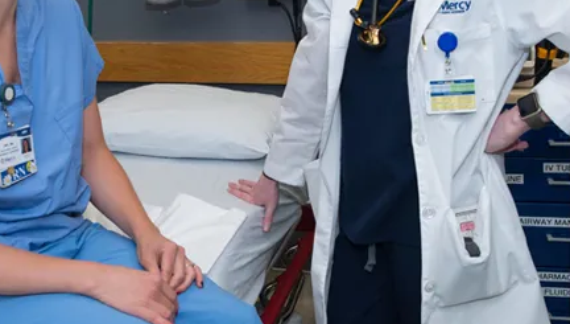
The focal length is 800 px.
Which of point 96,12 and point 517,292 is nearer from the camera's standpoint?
point 517,292

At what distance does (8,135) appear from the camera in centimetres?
137

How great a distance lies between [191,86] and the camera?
2.60 meters

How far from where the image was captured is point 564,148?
6.74 feet

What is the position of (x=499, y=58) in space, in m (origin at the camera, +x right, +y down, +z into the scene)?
(0.40, -0.19, 1.49)

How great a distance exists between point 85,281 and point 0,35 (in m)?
0.48

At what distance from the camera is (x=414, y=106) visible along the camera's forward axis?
1470 mm

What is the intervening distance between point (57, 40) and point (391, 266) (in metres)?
0.78

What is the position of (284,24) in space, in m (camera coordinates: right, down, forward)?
(0.00, -0.47, 2.71)

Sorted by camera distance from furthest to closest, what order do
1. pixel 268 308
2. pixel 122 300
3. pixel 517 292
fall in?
pixel 268 308 → pixel 517 292 → pixel 122 300

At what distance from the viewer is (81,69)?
154 centimetres

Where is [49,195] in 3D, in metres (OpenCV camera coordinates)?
(-0.43, 0.06, 1.44)

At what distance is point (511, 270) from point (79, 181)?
33.4 inches

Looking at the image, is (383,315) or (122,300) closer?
(122,300)

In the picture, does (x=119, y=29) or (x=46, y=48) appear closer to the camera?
(x=46, y=48)

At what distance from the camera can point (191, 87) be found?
258 cm

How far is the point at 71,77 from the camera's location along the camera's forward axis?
1.51 m

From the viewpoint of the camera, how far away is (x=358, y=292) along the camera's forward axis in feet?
5.31

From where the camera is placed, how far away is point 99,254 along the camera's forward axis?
150 cm

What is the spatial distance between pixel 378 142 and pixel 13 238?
2.26 ft

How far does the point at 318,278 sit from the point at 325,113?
0.33 metres

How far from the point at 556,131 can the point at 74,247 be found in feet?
4.07

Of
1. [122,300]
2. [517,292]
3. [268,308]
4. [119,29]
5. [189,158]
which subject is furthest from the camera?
[119,29]
